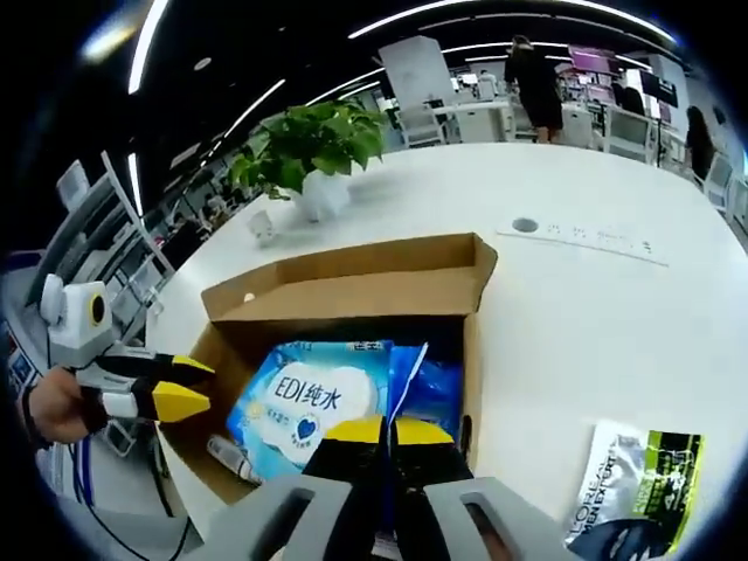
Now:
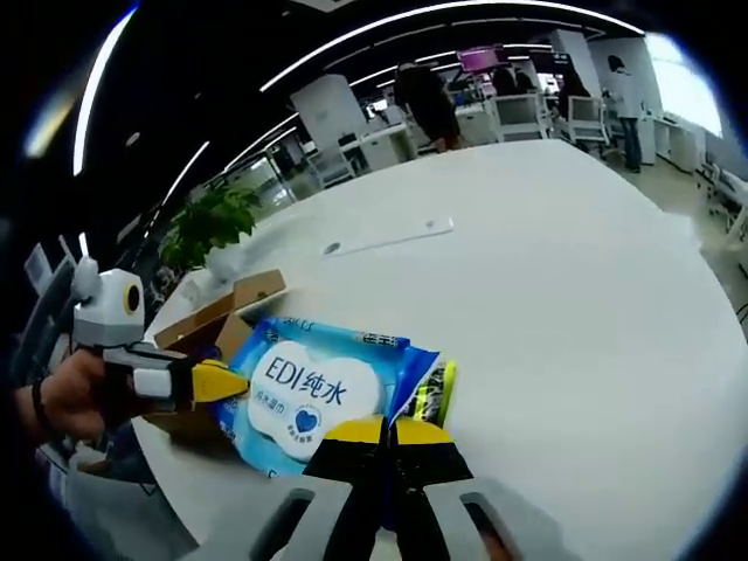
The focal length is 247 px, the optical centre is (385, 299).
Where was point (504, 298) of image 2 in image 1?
out of view
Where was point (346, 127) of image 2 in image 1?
[434, 93]
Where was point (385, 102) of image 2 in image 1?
[474, 76]
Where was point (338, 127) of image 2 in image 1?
[425, 91]
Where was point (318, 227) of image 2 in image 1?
[471, 185]
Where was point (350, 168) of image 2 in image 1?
[439, 133]
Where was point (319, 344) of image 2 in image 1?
moved
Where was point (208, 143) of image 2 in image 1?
[284, 81]
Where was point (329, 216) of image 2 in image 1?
[480, 177]
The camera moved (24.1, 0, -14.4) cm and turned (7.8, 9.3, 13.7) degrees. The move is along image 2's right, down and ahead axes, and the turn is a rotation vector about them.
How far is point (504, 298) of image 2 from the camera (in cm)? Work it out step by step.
In image 1: out of view, so can't triangulate
Depth ≈ 25.0 cm
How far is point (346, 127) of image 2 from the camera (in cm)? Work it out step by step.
In image 1: (434, 93)
Lens distortion: too large to triangulate
Depth ≈ 447.9 cm
